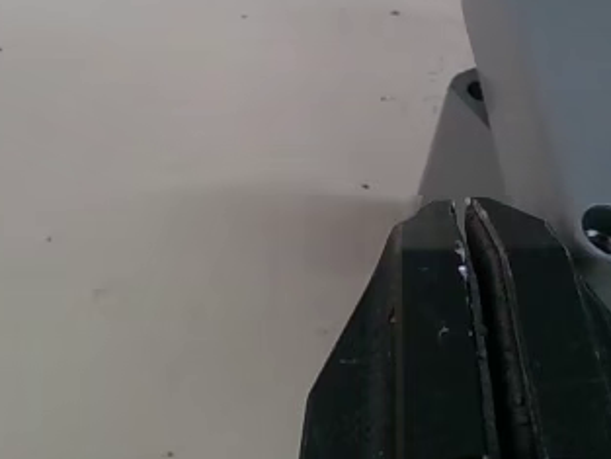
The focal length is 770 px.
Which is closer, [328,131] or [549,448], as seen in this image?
[549,448]

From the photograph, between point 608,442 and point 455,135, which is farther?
point 455,135

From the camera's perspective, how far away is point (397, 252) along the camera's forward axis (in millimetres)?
80

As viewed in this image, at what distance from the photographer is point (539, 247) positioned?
81mm

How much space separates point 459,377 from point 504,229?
0.079ft

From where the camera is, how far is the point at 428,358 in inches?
2.62

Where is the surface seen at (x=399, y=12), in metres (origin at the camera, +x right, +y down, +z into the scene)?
(0.025, -0.057, 0.197)

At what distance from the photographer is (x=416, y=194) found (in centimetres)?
16.0

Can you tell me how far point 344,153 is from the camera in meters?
0.164

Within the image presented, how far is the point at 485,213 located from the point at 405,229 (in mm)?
10

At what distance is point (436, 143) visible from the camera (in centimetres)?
13.1

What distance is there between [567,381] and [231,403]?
0.074m

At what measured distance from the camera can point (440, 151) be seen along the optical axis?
0.129 metres

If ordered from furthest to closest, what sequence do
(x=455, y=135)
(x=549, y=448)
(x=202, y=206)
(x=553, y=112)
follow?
(x=202, y=206)
(x=455, y=135)
(x=553, y=112)
(x=549, y=448)

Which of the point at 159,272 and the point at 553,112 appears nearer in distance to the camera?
the point at 553,112

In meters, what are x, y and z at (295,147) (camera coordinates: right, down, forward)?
(-0.002, -0.017, 0.163)

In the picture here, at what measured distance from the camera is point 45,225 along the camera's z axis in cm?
14.5

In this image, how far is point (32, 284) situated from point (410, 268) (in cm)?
8.3

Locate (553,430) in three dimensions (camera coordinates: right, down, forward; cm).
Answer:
(1.9, 1.6, 6.0)

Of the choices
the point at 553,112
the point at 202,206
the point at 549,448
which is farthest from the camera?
the point at 202,206

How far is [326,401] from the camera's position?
6.7cm

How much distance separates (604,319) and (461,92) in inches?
2.39

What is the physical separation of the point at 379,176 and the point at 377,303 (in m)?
0.088
